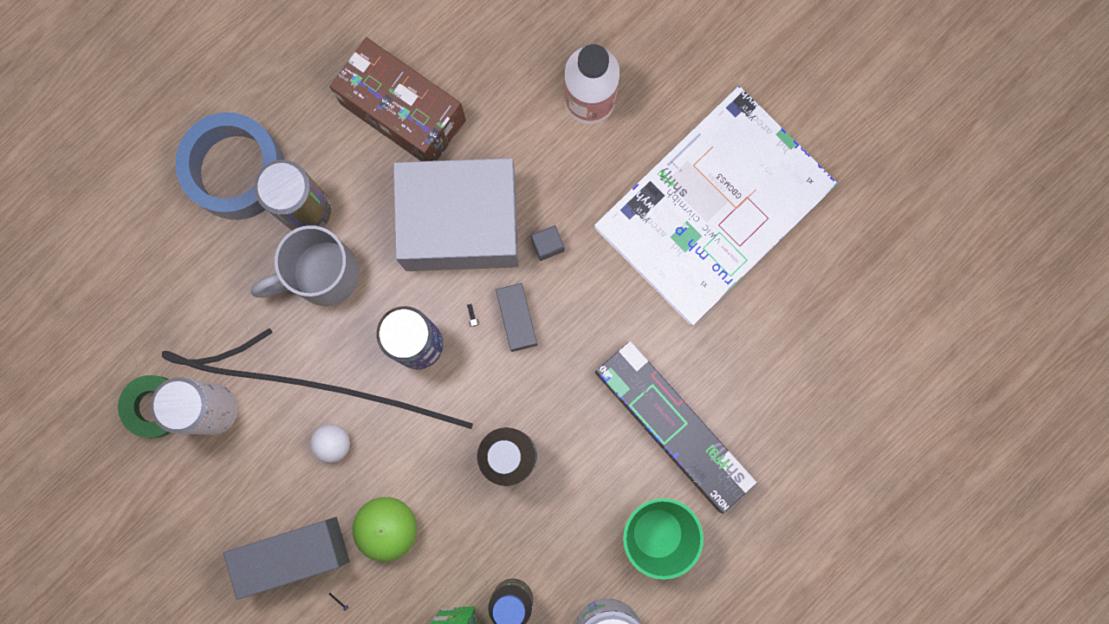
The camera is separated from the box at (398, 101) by 4.5 ft.
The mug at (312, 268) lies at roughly 4.6 ft from the camera.
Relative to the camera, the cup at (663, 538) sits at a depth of 4.5 ft.
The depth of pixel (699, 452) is 4.5 ft.
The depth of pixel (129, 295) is 4.6 ft.
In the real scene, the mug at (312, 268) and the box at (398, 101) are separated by 0.7 ft, point to point.
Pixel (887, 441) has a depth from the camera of 4.6 ft.
